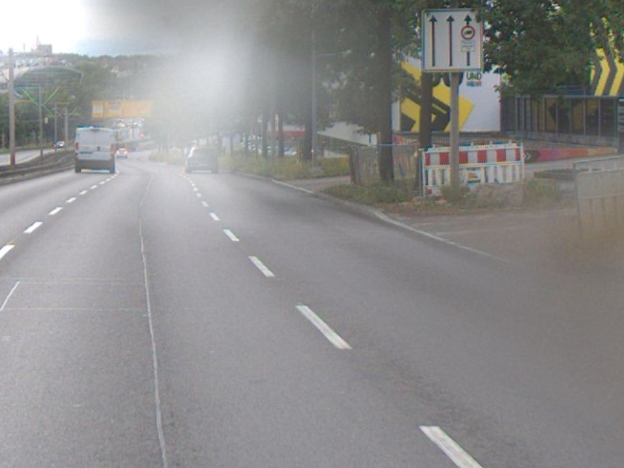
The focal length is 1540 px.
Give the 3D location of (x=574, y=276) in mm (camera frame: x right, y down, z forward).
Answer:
(2915, 443, 17664)

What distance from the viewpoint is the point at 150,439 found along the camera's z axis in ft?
25.6

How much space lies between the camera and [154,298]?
14400 mm

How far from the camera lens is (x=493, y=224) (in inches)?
1040

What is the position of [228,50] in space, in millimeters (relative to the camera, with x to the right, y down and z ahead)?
(-4071, -8554, 75116)

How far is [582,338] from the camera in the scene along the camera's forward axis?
12.3 metres

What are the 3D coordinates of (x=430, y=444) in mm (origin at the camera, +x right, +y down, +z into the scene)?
(581, 998, 7887)

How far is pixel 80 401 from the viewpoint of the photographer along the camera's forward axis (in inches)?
346

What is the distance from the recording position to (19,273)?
1676cm

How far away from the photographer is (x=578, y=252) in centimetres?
2024

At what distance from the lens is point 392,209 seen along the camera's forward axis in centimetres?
3205

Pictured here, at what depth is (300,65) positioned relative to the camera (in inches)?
2565

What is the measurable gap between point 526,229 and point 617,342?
12850 mm
